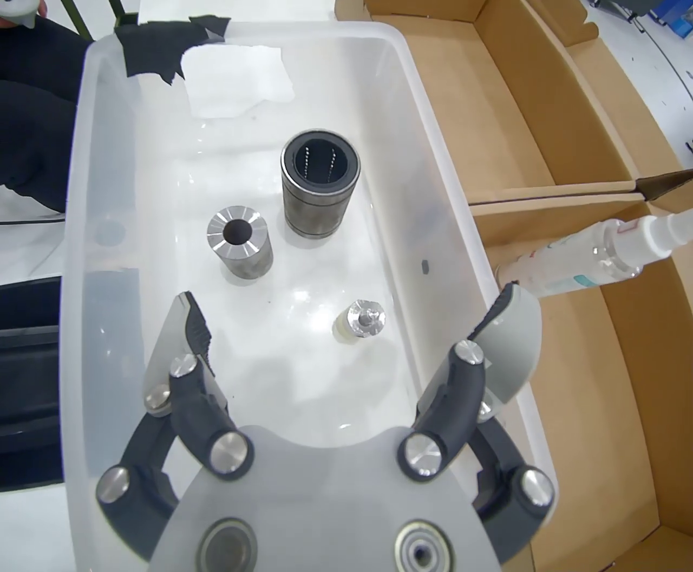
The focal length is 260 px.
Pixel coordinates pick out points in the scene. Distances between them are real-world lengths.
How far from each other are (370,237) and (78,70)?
56.8 cm

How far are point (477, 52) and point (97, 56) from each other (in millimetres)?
409

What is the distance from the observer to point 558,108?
258mm

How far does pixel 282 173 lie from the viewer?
0.16 meters

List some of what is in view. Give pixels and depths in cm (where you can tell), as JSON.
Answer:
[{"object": "taller dark linear bearing", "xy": [319, 184]}, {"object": "small silver plug", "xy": [360, 319], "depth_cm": 16.4}, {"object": "clear plastic bin", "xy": [433, 162]}, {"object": "steel bushing", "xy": [237, 240], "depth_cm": 17.8}]

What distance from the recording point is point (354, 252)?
22.7 centimetres

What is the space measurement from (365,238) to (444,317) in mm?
103

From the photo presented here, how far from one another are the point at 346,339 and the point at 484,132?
0.28 metres

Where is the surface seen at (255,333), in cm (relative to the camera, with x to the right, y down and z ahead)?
(-6.3, 4.6, 19.9)

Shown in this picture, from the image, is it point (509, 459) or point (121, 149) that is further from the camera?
point (121, 149)

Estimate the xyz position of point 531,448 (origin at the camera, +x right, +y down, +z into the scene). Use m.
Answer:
(0.087, 0.078, 0.108)

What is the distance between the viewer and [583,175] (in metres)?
0.25

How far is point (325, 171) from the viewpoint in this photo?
7.45 inches

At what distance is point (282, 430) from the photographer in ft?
0.61

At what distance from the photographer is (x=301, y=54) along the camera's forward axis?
0.17m

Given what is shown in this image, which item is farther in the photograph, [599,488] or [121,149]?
[599,488]

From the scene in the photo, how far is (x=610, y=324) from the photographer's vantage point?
238mm

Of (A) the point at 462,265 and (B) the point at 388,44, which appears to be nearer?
(A) the point at 462,265
